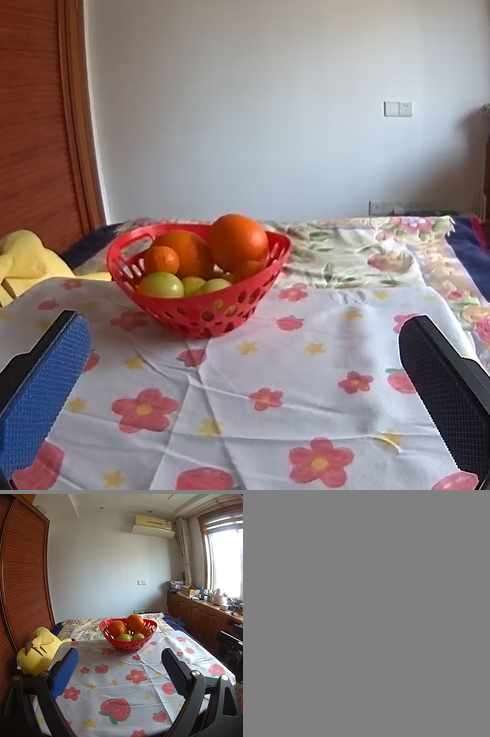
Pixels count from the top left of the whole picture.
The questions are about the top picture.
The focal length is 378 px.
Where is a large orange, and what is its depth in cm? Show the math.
Pixel: (238, 242)
Edges: (210, 249), (264, 230)
Size in the image = √((264 − 210)² + (249 − 230)²) = 57 px
True size ≈ 7.8 cm
Distance = focal length × true size / size in the image = 378 × 7.8 / 57 = 51.7 cm
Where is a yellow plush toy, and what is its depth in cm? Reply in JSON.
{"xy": [5, 285], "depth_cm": 72.7}
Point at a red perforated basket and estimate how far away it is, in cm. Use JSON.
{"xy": [203, 318], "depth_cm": 40.4}
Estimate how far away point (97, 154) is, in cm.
243.5
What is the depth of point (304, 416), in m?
0.31
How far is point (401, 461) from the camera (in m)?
0.24
